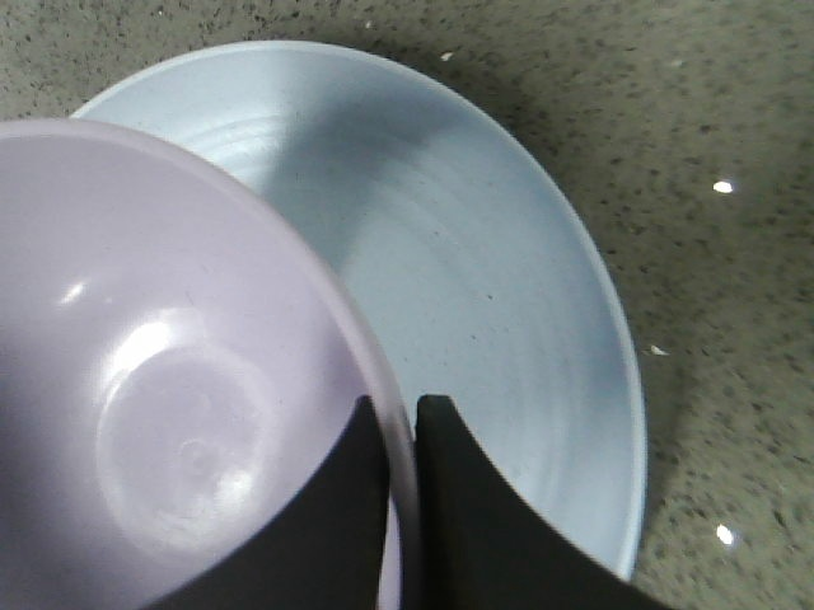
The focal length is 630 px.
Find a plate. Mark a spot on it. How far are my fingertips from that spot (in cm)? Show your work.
Where the fingertips would meet: at (408, 442), depth ≈ 12.0 cm
Plate: at (471, 266), depth ≈ 19.1 cm
Forward = object depth - fingertip depth = 19.1 - 12.0 = 7.1 cm
Right of the fingertips ≈ 1.9 cm
Down from the fingertips ≈ -3.6 cm
Straight-line distance = √(forward² + right² + down²) = √(7.1² + 1.9² + (-3.6)²) = 8.2 cm
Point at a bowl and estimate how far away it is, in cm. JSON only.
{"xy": [187, 359], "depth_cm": 15.1}
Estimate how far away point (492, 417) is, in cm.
18.8
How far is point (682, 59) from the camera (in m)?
0.194
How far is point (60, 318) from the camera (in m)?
0.146
